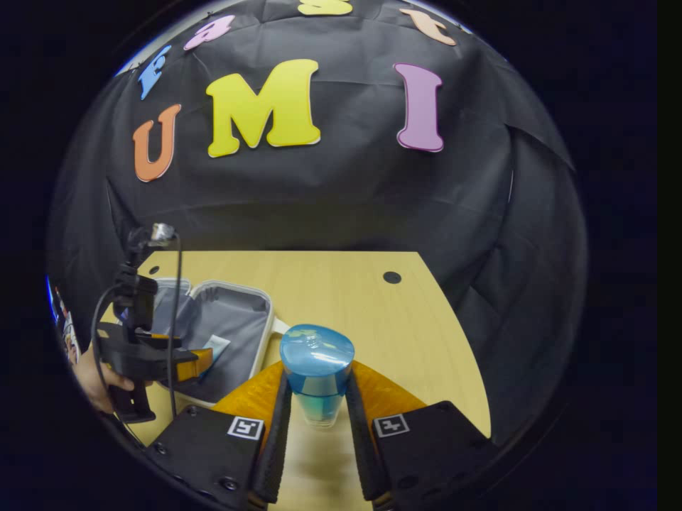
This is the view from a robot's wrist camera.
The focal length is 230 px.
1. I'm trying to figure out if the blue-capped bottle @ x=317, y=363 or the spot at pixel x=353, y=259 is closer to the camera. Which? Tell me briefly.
The blue-capped bottle @ x=317, y=363 is the nearer one.
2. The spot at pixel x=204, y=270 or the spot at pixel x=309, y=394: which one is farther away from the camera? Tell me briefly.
The spot at pixel x=204, y=270 sits farther back.
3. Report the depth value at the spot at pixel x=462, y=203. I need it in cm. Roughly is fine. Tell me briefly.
The camera is 70 cm from the spot at pixel x=462, y=203.
